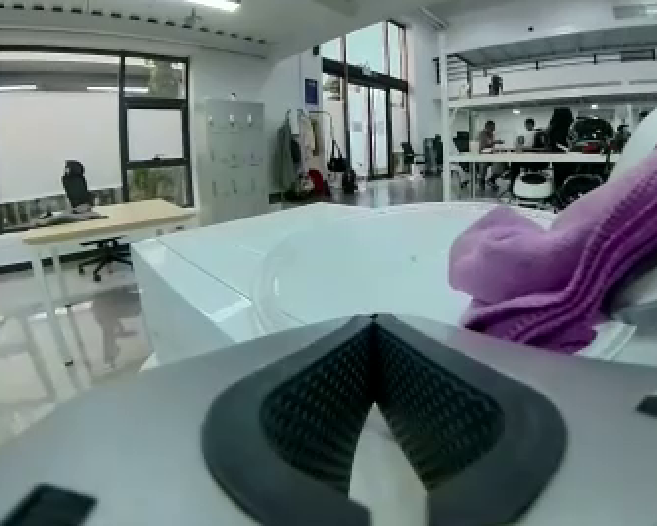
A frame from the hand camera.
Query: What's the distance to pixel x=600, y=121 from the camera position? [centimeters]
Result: 133.3 centimeters
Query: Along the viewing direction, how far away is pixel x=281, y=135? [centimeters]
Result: 451.0 centimeters
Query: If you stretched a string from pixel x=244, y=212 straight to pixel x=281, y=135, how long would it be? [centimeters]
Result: 145.7 centimeters
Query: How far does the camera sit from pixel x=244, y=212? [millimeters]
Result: 4118 millimeters
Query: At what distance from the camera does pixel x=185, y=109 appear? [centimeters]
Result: 382.0 centimeters
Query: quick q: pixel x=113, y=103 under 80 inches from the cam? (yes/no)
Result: no
